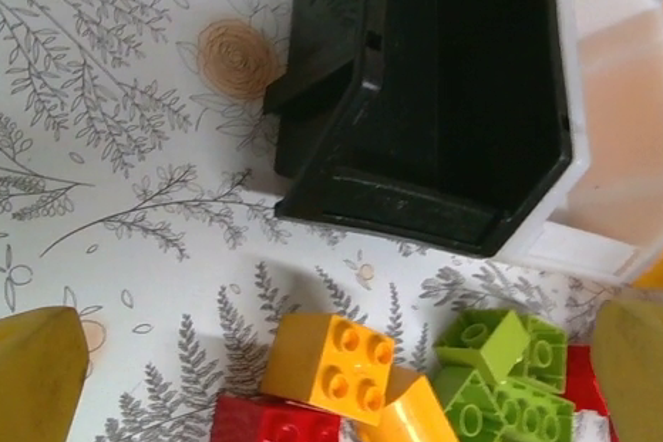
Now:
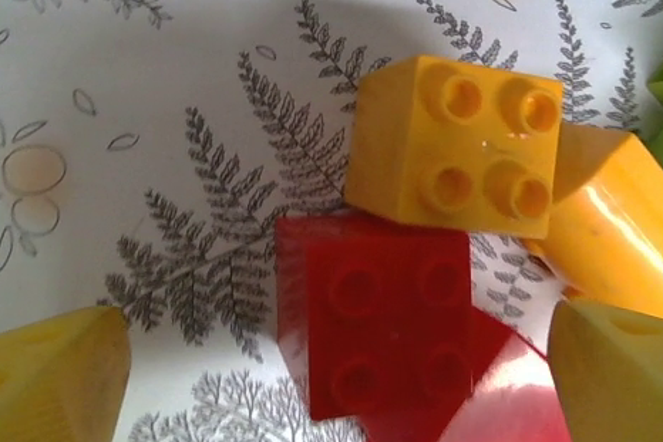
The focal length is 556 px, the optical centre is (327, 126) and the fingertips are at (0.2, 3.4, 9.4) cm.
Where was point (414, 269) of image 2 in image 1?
[315, 431]
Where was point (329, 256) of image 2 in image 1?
[275, 416]
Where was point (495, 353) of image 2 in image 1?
out of view
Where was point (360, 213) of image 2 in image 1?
[274, 398]
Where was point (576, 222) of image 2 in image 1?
[389, 421]
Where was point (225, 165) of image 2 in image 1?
[197, 355]
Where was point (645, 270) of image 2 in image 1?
out of view
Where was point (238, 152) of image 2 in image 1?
[206, 348]
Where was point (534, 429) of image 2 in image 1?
out of view
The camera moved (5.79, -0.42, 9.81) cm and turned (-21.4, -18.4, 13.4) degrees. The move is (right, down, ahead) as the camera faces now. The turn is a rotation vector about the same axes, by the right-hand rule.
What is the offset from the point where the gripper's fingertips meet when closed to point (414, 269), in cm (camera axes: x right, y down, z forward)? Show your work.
In image 1: (315, 431)
Lens distortion: small
Without the rotation = (315, 431) rotated by (21.4, 18.4, -13.4) degrees = (534, 183)
Shift in x = 534 - 414 = 120 px
Pixels from centre = 534 - 327 = 207 px
Depth = (focal length * move right - pixels from centre * move ahead) / shift = (556 * 5.79 - 207 * 9.81) / 120 = (3219.24 - 2030.67) / 120 = 1188.57 / 120 = 9.9 cm
Right of the camera = (x - centre x) * depth / focal length = (414 - 327) * 9.9 / 556 = 1.5 cm
Down from the camera = (y - centre y) * depth / focal length = (269 - 126) * 9.9 / 556 = 2.5 cm
From the fingertips = (right, down, depth) - fingertips = (1.5, 2.5, 9.9) - (0.2, 3.4, 9.4) = (1.3, -0.9, 0.5) cm
Would closing now pinch that exact spot? maybe
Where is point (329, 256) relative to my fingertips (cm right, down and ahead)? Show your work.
In image 1: (275, 416)
Lens distortion: small
Without the rotation = (275, 416) rotated by (21.4, 18.4, -13.4) degrees = (493, 175)
Shift in x = 493 - 329 = 164 px
Pixels from centre = 493 - 327 = 166 px
Depth = (focal length * move right - pixels from centre * move ahead) / shift = (556 * 5.79 - 166 * 9.81) / 164 = (3219.24 - 1628.46) / 164 = 1590.78 / 164 = 9.7 cm
Right of the camera = (x - centre x) * depth / focal length = (329 - 327) * 9.7 / 556 = 0.0 cm
Down from the camera = (y - centre y) * depth / focal length = (256 - 126) * 9.7 / 556 = 2.3 cm
From the fingertips = (right, down, depth) - fingertips = (0.0, 2.3, 9.7) - (0.2, 3.4, 9.4) = (-0.2, -1.1, 0.3) cm
Would closing now pinch that exact spot? maybe
